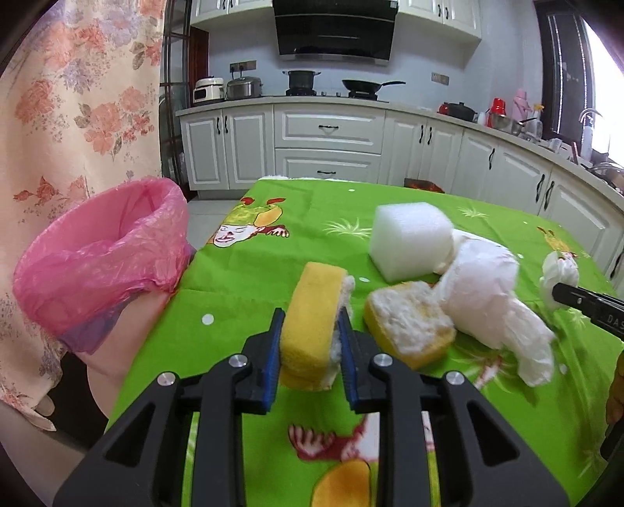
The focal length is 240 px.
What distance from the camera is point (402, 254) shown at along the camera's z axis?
199mm

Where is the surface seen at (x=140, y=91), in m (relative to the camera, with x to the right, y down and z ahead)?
(-0.396, -0.383, 0.349)

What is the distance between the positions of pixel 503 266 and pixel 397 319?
92 mm

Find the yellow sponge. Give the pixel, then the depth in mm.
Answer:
(312, 324), 105 mm

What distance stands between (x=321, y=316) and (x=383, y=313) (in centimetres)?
6.8

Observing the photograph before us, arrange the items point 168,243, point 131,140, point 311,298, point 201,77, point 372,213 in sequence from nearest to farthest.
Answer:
1. point 311,298
2. point 168,243
3. point 372,213
4. point 131,140
5. point 201,77

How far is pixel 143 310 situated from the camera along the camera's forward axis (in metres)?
0.17

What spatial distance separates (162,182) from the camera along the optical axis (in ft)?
0.81

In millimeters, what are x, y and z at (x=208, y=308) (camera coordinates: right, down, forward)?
(-89, 44, 192)

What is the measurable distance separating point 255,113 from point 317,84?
695 mm

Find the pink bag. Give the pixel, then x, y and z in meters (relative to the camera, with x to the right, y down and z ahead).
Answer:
(105, 257), at (-0.144, 0.001, 0.124)

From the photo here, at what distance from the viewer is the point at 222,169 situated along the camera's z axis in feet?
5.46

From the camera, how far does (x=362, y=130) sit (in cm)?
140.3

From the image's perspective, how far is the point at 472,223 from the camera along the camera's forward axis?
0.33 metres

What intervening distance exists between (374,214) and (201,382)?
1.036 feet

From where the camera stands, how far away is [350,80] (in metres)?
1.39

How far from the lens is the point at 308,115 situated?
138.7 cm

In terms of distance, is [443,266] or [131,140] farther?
[131,140]

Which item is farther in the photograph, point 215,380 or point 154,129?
point 154,129
